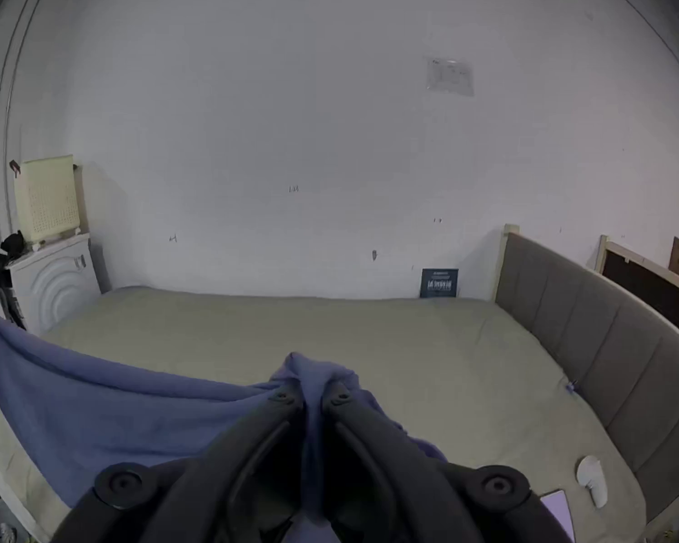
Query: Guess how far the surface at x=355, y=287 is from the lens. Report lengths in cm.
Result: 115.4 centimetres
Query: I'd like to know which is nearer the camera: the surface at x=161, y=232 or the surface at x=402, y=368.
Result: The surface at x=402, y=368
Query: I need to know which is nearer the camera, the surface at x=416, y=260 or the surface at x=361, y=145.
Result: The surface at x=361, y=145
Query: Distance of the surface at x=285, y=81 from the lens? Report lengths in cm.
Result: 85.8 centimetres
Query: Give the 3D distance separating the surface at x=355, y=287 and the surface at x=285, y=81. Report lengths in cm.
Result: 94.4 centimetres
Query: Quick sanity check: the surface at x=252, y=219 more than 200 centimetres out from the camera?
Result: No
